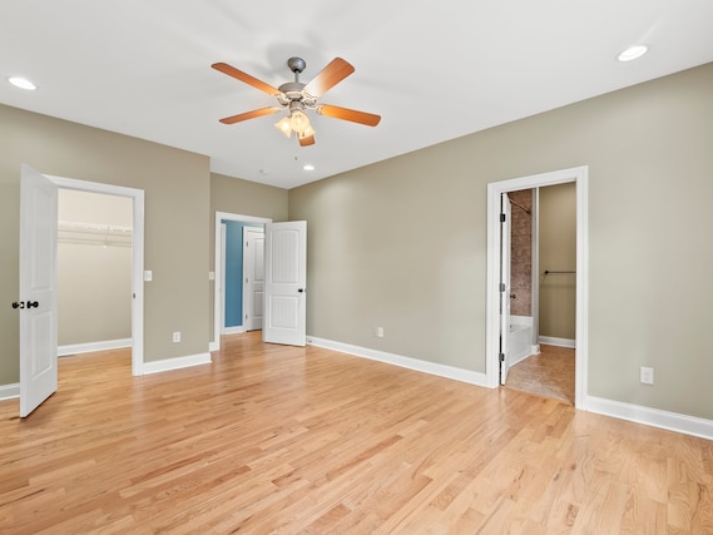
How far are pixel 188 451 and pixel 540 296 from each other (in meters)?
5.55

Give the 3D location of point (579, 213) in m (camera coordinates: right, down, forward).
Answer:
(2.00, -0.48, 3.00)

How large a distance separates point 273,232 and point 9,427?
3.88 meters

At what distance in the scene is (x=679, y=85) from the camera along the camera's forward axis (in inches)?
101

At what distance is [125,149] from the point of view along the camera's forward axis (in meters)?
3.87

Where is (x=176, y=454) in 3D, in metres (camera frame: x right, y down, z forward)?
(-1.20, 1.24, 2.25)

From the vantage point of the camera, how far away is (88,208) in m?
5.21

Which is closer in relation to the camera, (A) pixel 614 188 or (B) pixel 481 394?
(A) pixel 614 188

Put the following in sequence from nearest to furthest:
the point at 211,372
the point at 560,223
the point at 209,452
the point at 209,452 < the point at 211,372 < the point at 560,223

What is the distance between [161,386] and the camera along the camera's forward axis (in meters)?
3.55

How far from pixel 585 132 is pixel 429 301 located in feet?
7.51

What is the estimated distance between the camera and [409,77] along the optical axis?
266 cm

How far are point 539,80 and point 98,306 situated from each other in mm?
6409

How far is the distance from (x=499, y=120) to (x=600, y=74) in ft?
3.05

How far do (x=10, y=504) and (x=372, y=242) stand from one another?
399 cm

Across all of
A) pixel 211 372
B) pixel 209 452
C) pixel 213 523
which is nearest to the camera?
pixel 213 523

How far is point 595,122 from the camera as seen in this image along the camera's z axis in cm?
292

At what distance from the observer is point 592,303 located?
2.92 metres

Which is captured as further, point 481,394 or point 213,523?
point 481,394

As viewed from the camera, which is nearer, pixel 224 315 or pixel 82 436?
pixel 82 436

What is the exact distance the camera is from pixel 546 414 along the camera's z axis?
289 centimetres

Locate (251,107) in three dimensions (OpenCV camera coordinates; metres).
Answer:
(-0.98, -1.50, 3.16)

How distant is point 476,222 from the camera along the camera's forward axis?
369 cm
